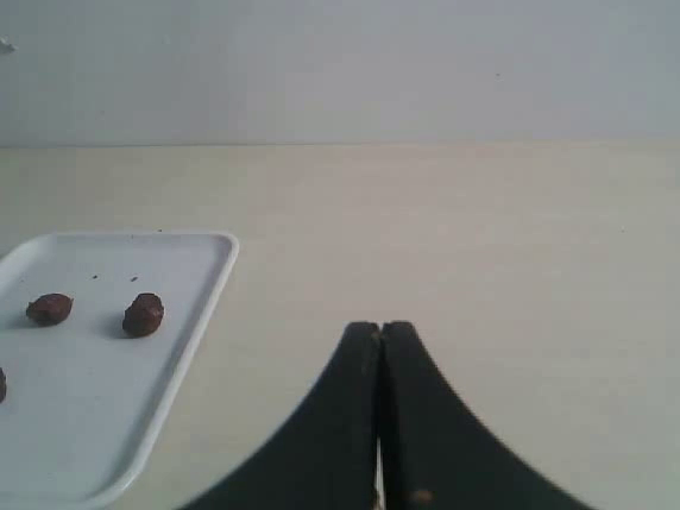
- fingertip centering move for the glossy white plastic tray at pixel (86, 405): left by 17.6 cm; down by 17.1 cm
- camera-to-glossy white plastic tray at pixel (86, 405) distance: 36.1 cm
